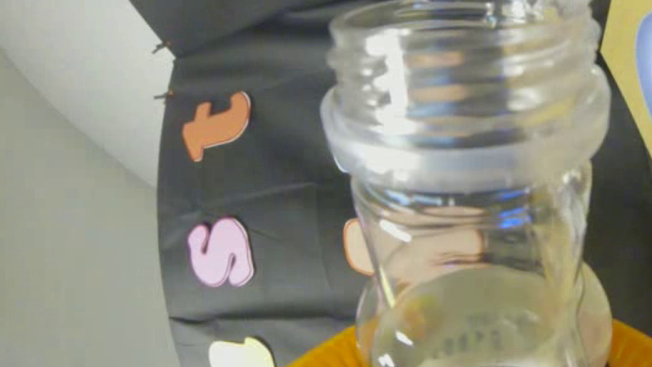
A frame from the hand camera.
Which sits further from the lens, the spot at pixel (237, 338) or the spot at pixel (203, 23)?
The spot at pixel (203, 23)
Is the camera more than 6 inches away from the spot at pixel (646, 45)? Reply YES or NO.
YES
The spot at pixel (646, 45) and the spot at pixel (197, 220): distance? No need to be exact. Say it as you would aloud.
Forty-five inches
